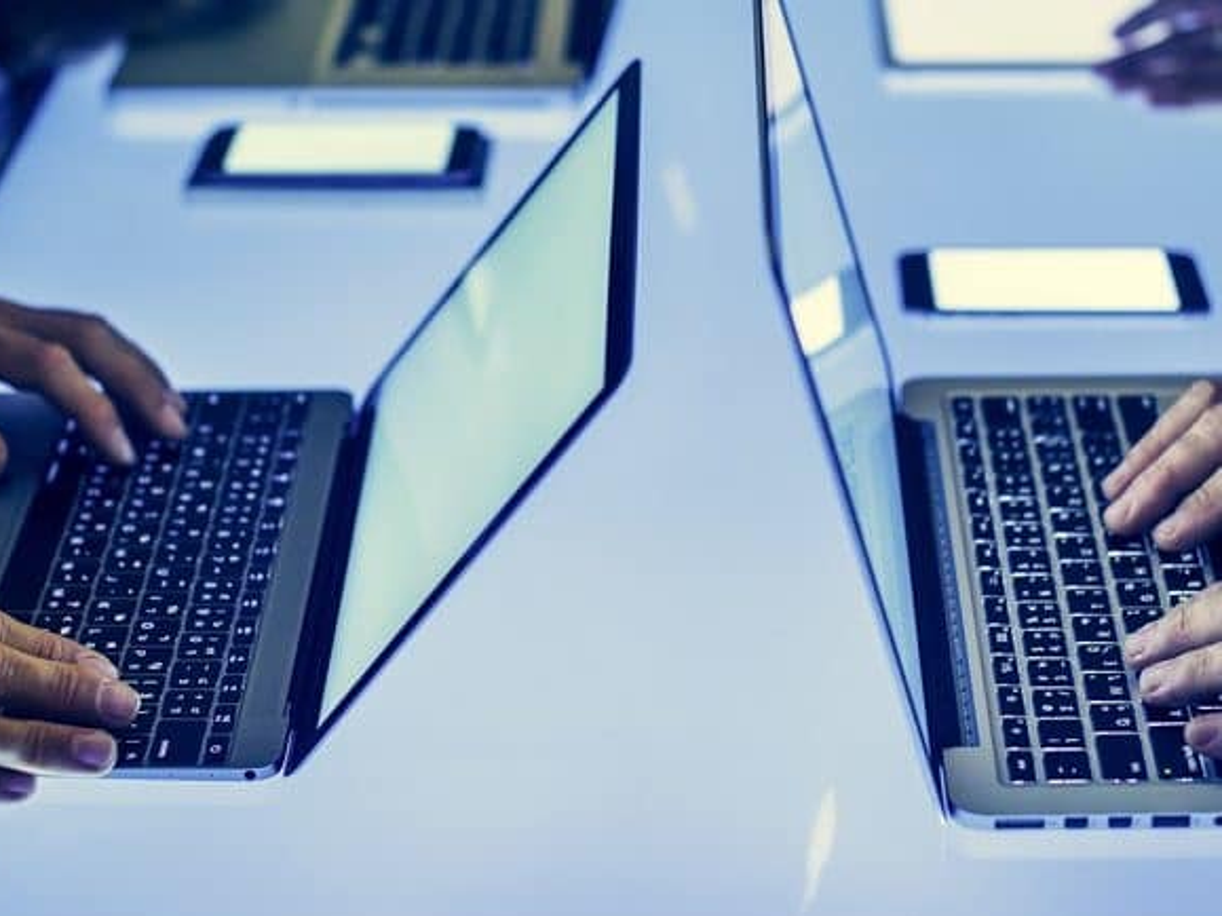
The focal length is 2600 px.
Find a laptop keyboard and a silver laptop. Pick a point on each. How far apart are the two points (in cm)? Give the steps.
Laptop keyboard: pixel (165, 566), depth ≈ 93.9 cm
Silver laptop: pixel (290, 488), depth ≈ 96.5 cm
Difference across the image ≈ 5.2 cm
Depth difference = 96.5 - 93.9 = 2.6 cm
Distance = sqrt(difference across the image^2 + depth difference^2) = sqrt(5.2^2 + 2.6^2) = 5.8 cm
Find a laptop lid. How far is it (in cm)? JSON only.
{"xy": [484, 399], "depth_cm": 91.0}
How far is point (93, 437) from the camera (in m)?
0.988
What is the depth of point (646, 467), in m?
0.986
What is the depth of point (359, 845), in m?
0.861
